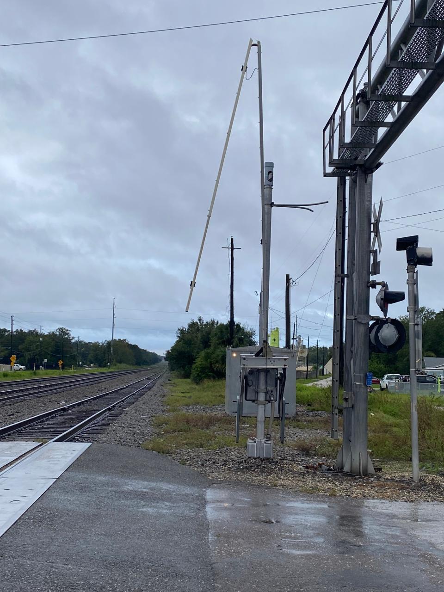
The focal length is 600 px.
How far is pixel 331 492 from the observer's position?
26.8 ft

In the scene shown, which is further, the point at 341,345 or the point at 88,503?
the point at 341,345

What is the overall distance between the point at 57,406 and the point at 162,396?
13198 mm

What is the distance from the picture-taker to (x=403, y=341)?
373 inches

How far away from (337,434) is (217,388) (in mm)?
29858

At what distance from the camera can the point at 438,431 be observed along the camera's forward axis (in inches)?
546

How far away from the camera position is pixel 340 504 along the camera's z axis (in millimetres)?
7477

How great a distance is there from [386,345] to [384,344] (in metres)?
0.04

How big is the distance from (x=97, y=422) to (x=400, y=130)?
12773 mm

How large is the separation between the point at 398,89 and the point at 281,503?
563cm

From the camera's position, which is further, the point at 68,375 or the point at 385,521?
the point at 68,375

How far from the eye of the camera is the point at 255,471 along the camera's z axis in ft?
31.8

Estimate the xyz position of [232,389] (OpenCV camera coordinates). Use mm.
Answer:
(326, 2922, 18688)

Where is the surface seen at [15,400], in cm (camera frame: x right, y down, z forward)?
(-929, 470, 2688)

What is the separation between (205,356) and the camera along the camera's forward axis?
1971 inches

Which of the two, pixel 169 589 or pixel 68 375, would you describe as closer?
pixel 169 589

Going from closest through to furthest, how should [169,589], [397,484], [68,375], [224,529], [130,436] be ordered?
1. [169,589]
2. [224,529]
3. [397,484]
4. [130,436]
5. [68,375]

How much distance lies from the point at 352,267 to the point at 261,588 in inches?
265

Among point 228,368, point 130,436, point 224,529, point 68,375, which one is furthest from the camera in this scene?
point 68,375

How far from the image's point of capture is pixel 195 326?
76.0 metres

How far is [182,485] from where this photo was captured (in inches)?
324

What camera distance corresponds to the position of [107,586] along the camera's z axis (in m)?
4.32

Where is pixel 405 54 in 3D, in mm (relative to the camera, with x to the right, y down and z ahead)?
(2254, -2963, 7309)
